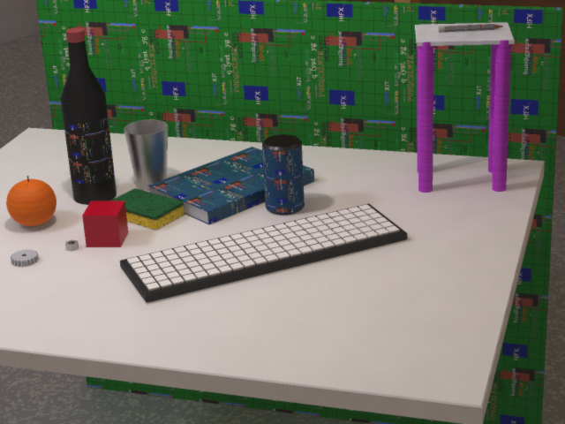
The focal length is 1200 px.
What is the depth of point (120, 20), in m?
2.437
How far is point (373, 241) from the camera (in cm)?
188.1
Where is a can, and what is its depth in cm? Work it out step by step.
Position in the image: (283, 174)
Edges: (281, 134), (285, 213)
Span in pixels = √((285 − 281)² + (213 − 134)²) = 79 px
Physical span ≈ 13.2 cm
Distance from the camera = focal length × physical span / span in pixels = 1200 × 13.2 / 79 = 200.5 cm
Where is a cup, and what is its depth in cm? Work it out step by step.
Position in the image: (147, 151)
Edges: (145, 120), (145, 190)
Span in pixels = 190 − 120 = 70 px
Physical span ≈ 12.6 cm
Distance from the camera = focal length × physical span / span in pixels = 1200 × 12.6 / 70 = 216.0 cm
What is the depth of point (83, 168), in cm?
206.2
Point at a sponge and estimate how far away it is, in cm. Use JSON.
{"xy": [150, 208], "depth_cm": 200.2}
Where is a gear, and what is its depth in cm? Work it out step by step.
Position in the image: (24, 258)
Edges: (11, 257), (38, 257)
Span in pixels = 38 − 11 = 27 px
Physical span ≈ 4.2 cm
Distance from the camera = focal length × physical span / span in pixels = 1200 × 4.2 / 27 = 186.7 cm
